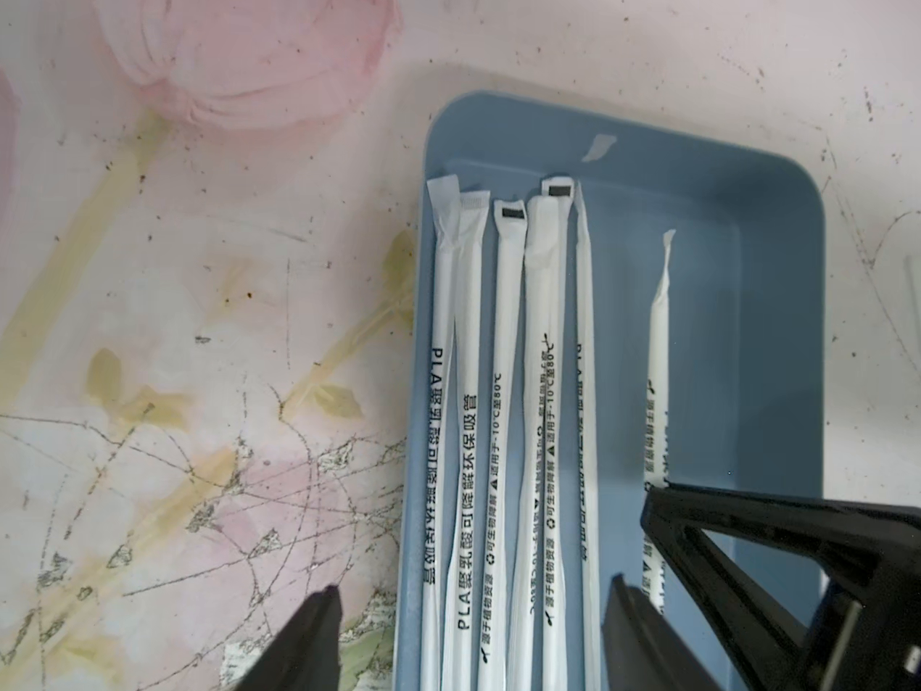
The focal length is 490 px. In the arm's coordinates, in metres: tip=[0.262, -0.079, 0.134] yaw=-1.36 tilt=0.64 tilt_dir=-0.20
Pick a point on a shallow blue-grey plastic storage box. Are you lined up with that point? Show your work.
Shallow blue-grey plastic storage box: pixel (738, 198)
Spot straight below the gripper: (403, 507)
Offset right in the picture ≈ 0.164 m
Offset up in the picture ≈ 0.134 m
Picture right, in the arm's axes = (cos(yaw), sin(yaw)) = (cos(-1.36), sin(-1.36)) = (0.209, -0.978)
Picture up, in the arm's axes = (-sin(yaw), cos(yaw)) = (0.978, 0.209)
Move = offset right × picture right + offset up × picture up = 0.164 × (0.209, -0.978) + 0.134 × (0.978, 0.209) = (0.165, -0.132) m
Goal = tip + move = (0.262, -0.079) + (0.165, -0.132) = (0.427, -0.211) m
Length of the move = √(0.165² + (-0.132)²) = 0.211 m
Lined up (within 0.02 m)? 0.211 ≥ 0.02, so no
